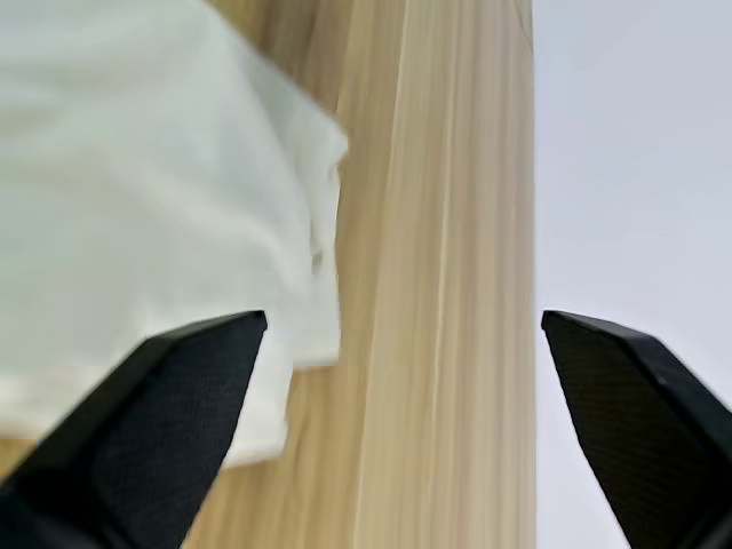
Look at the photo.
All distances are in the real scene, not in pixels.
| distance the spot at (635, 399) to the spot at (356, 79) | 32 cm |
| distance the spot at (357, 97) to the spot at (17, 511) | 32 cm |
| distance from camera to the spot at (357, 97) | 30 cm |
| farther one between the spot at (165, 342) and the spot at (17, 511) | the spot at (165, 342) |
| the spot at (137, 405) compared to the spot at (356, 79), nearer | the spot at (137, 405) |
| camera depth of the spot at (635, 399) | 6 cm |
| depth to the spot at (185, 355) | 7 cm |
